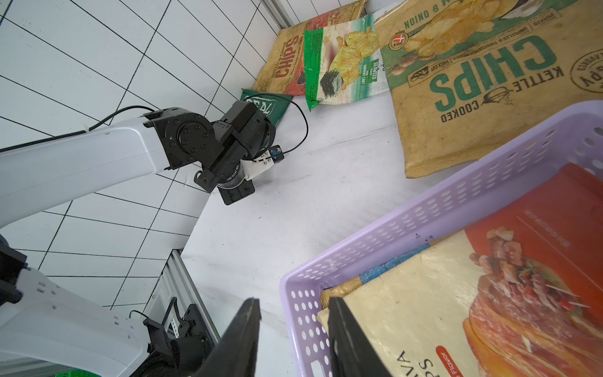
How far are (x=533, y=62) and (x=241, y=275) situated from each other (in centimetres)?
52.9

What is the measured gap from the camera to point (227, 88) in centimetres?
61.3

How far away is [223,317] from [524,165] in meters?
0.524

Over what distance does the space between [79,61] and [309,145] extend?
0.473 metres

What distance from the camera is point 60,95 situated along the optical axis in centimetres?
40.5

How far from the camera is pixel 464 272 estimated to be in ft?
0.651

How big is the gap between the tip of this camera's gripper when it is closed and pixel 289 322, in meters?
0.192

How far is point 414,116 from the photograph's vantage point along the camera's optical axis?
1.000ft

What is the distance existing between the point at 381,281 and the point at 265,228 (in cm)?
26.1

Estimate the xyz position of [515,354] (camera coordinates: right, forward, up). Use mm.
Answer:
(180, 171, -125)

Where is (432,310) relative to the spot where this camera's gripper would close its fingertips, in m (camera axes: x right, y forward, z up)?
(0.137, 0.112, -0.061)

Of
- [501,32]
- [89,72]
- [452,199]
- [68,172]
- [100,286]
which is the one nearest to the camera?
[68,172]

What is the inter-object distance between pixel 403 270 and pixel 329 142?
25.3 cm

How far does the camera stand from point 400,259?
24.8 cm

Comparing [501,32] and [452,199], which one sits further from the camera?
[501,32]

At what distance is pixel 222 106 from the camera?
2.027 ft

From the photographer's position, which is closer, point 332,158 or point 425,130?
point 425,130

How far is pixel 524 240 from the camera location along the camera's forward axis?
0.579 ft

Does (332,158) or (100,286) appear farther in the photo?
(100,286)

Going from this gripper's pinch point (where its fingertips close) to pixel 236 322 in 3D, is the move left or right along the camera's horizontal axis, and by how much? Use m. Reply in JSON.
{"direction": "left", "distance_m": 0.021}

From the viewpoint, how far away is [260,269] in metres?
0.421

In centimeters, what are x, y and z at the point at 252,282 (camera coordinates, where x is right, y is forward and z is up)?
(-8.1, 42.4, -17.7)

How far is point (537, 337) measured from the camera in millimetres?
163

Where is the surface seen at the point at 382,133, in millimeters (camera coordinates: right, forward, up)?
(149, 354, 86)

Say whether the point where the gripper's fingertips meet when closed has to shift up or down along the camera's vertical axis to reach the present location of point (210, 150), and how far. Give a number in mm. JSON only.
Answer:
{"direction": "up", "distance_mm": 96}

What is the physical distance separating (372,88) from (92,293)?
80.4 centimetres

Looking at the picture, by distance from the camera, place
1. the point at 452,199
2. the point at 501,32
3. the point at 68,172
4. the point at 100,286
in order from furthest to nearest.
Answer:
the point at 100,286, the point at 501,32, the point at 452,199, the point at 68,172
